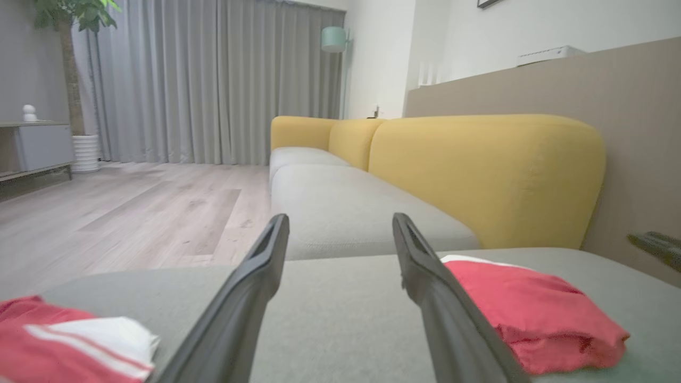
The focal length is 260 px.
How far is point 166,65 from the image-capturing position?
2.979m

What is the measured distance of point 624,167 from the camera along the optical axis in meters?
0.689

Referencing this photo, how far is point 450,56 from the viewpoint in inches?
69.67

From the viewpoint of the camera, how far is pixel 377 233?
2.160 ft

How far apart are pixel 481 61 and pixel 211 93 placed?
3.006 metres

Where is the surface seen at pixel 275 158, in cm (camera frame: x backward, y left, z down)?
(-204.7, 51.1, -35.1)

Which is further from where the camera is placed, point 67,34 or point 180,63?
point 180,63

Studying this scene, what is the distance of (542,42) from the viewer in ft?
3.780

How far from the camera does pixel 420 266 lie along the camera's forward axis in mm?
77

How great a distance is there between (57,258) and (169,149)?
2554mm

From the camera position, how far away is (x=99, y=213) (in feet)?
5.000

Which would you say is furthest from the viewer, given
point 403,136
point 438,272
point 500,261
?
point 403,136

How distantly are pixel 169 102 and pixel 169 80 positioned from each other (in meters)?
0.257

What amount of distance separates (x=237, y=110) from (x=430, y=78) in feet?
8.203

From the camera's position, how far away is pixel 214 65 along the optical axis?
3115 millimetres

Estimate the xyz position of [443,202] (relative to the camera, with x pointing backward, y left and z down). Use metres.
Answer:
(-0.954, -0.381, -0.003)

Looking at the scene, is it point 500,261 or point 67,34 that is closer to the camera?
point 500,261
